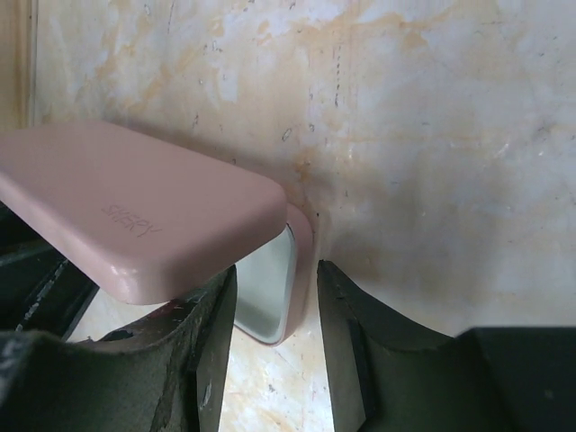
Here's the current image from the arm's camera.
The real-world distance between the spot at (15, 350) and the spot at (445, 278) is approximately 12.1 cm.
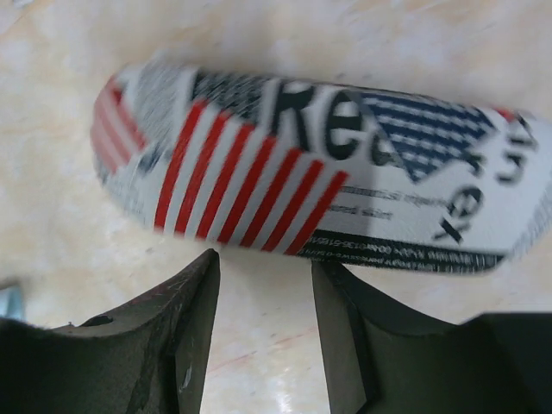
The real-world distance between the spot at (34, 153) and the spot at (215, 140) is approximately 9.8 cm.
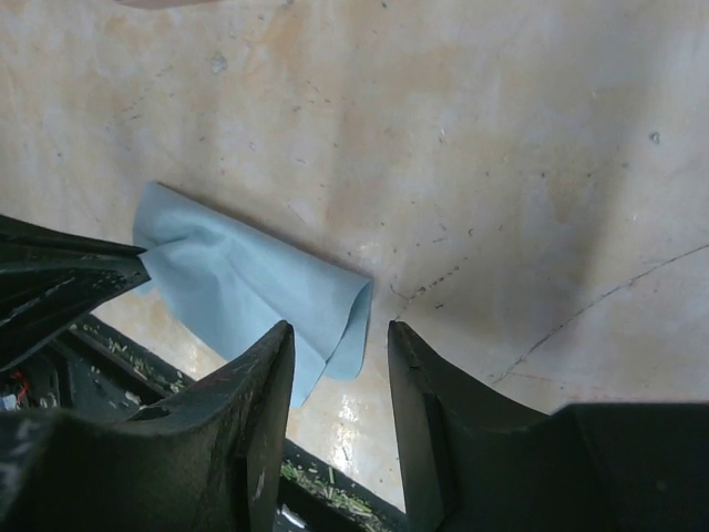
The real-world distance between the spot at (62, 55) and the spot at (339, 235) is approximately 21.7 cm.
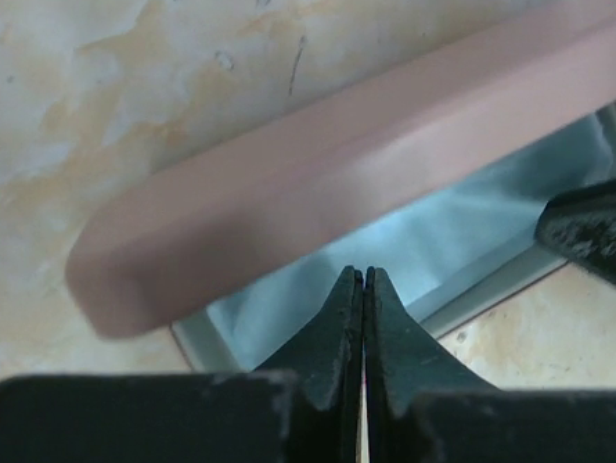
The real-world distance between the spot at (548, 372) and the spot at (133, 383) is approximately 19.0 cm.
